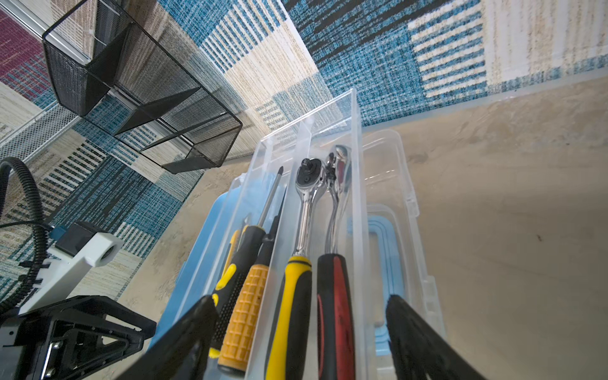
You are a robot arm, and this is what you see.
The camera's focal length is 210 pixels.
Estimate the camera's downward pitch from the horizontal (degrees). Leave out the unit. 36
